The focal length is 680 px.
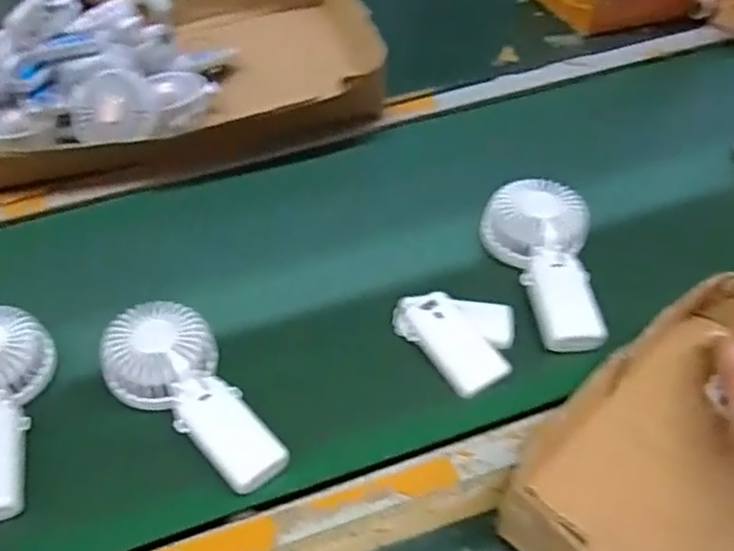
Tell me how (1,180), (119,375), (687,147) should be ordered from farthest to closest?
1. (687,147)
2. (1,180)
3. (119,375)

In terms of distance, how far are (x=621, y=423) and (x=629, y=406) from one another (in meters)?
0.017

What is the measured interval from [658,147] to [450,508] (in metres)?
0.552

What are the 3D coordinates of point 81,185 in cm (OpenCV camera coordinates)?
(-31.9, -9.8, 73.1)

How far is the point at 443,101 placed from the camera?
883mm

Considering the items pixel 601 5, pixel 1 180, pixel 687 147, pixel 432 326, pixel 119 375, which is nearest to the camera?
pixel 119 375

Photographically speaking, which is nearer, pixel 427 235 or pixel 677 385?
pixel 677 385

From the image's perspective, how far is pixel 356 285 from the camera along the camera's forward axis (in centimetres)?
69.7

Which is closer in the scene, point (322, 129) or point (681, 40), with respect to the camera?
point (322, 129)

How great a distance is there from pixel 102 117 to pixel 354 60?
1.049 ft

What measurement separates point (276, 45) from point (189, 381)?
0.595m

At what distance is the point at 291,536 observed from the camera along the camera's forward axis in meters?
0.437

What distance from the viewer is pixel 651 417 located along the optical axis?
0.523 m

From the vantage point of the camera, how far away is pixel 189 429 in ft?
1.585

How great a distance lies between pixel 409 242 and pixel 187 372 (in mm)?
320

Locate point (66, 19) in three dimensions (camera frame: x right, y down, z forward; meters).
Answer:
(-0.387, -0.322, 0.858)

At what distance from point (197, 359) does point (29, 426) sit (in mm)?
138

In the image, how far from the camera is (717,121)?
0.851 metres

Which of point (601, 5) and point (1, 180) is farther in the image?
point (601, 5)

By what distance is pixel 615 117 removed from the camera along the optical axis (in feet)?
2.868

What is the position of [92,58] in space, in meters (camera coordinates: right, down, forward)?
(-0.329, -0.253, 0.797)

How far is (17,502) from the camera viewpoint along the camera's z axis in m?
0.443

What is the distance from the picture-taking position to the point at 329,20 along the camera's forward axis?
0.959m
